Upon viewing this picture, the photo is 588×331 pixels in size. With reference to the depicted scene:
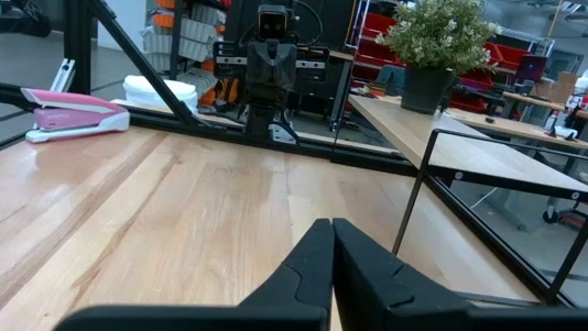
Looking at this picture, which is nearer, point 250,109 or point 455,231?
point 455,231

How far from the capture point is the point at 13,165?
0.47 metres

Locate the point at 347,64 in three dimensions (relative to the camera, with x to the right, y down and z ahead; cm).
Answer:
(56.7, -107.4, 380.5)

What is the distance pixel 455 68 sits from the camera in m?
0.58

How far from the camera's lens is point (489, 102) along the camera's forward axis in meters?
3.50

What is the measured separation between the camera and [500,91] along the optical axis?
3.51 meters

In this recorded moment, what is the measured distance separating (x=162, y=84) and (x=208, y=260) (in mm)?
447

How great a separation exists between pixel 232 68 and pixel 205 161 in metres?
0.16

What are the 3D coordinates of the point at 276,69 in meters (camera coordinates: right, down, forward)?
(-0.025, -0.138, 0.519)

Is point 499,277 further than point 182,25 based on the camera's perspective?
No

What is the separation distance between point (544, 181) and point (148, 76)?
25.76 inches

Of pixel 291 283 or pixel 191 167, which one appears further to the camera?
pixel 191 167

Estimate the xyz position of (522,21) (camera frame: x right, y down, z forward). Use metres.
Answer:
(2.795, -1.764, 4.348)

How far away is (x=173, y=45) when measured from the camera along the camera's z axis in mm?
2435

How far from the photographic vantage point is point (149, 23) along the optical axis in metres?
2.68

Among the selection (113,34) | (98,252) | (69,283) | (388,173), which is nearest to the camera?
(69,283)

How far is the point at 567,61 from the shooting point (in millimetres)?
4236

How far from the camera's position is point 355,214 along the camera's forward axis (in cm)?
54.1

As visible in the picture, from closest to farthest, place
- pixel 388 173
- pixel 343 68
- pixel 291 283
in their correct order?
pixel 291 283, pixel 388 173, pixel 343 68

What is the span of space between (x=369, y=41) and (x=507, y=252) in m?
3.46

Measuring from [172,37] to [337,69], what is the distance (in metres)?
1.91

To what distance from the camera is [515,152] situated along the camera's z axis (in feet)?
1.55

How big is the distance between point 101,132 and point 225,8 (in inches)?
92.80
